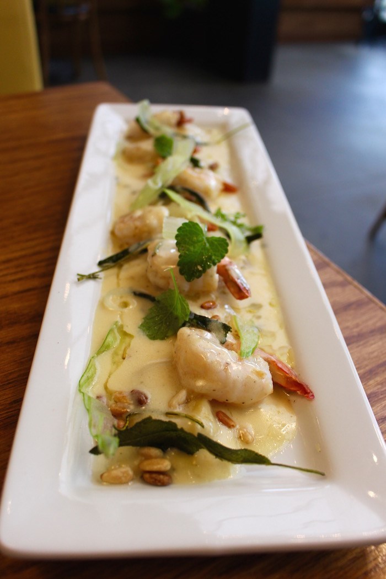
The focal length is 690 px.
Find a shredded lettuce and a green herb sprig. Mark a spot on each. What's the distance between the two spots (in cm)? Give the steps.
Shredded lettuce: pixel (90, 380), depth ~ 29.4 cm
Green herb sprig: pixel (115, 259), depth ~ 36.4 cm
Gap in the image plane ~ 5.4 cm
Depth gap = 36.4 - 29.4 = 7.0 cm
Distance = sqrt(gap in the image plane**2 + depth gap**2) = sqrt(5.4**2 + 7.0**2) = 8.8 cm
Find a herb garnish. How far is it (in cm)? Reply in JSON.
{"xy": [188, 444], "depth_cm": 27.0}
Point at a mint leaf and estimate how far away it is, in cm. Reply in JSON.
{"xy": [166, 314], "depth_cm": 32.5}
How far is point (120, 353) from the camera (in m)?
0.312
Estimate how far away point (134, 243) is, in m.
0.382
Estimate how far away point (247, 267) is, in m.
0.375
